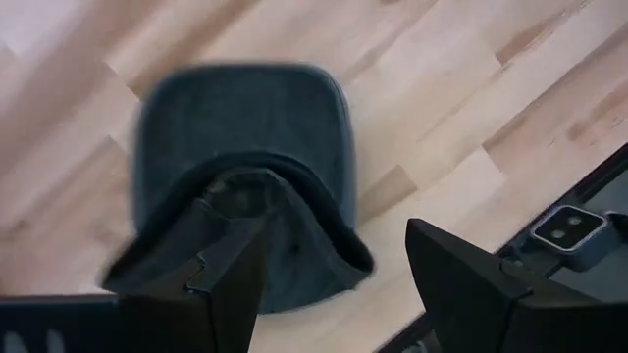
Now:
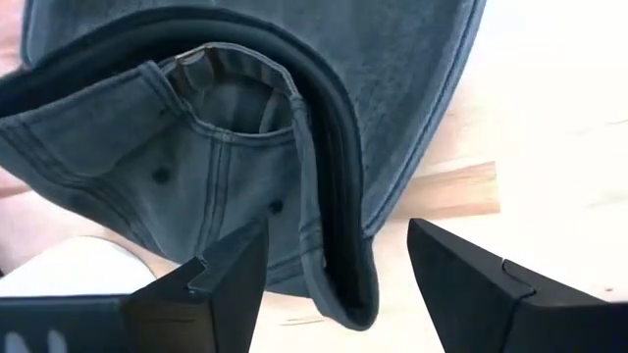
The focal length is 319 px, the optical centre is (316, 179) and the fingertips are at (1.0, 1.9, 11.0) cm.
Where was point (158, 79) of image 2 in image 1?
[204, 205]
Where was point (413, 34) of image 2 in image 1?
[325, 126]
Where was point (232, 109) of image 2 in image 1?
[246, 203]
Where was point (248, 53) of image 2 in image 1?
[246, 172]
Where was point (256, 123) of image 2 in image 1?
[263, 204]
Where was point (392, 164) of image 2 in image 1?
[345, 191]
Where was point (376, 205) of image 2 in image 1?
[346, 213]
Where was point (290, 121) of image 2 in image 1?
[283, 195]
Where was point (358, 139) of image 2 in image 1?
[325, 188]
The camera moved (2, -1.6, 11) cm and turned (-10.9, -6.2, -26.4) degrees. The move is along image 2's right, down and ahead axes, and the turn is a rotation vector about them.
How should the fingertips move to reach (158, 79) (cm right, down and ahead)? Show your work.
Match in image 1: (204, 205)
Lens distortion: small
Without the rotation = (204, 205) rotated by (10.9, 6.2, 26.4) degrees = (253, 102)
Shift in x = 253 − 158 = 95 px
Pixels from centre = 253 − 316 = -63 px
Depth = (focal length × move right − pixels from centre × move ahead) ÷ shift = (319 × 2 − (-63) × 11) ÷ 95 = (638 − (-693)) ÷ 95 = 1331 ÷ 95 = 14.0 cm
Right of the camera = (x − centre x) × depth ÷ focal length = (158 − 316) × 14.0 ÷ 319 = -6.9 cm
Down from the camera = (y − centre y) × depth ÷ focal length = (79 − 179) × 14.0 ÷ 319 = -4.4 cm
From the fingertips = (right, down, depth) − fingertips = (-6.9, -4.4, 14.0) − (1.0, 1.9, 11.0) = (-7.9, -6.3, 3.0) cm
If I closed now, would that point be between the fingertips? no
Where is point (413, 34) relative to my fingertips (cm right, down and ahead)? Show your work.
Match in image 1: (325, 126)
Lens distortion: small
Without the rotation = (325, 126) rotated by (10.9, 6.2, 26.4) degrees = (398, 80)
Shift in y = 80 − 34 = 46 px
Pixels from centre = 80 − 179 = -99 px
Depth = (focal length × move down − pixels from centre × move ahead) ÷ shift = (319 × (-1.6) − (-99) × 11) ÷ 46 = (-510.4 − (-1089)) ÷ 46 = 578.6 ÷ 46 = 12.6 cm
Right of the camera = (x − centre x) × depth ÷ focal length = (413 − 316) × 12.6 ÷ 319 = 3.8 cm
Down from the camera = (y − centre y) × depth ÷ focal length = (34 − 179) × 12.6 ÷ 319 = -5.7 cm
From the fingertips = (right, down, depth) − fingertips = (3.8, -5.7, 12.6) − (1.0, 1.9, 11.0) = (2.8, -7.6, 1.6) cm
If I closed now, would that point be between the fingertips? no
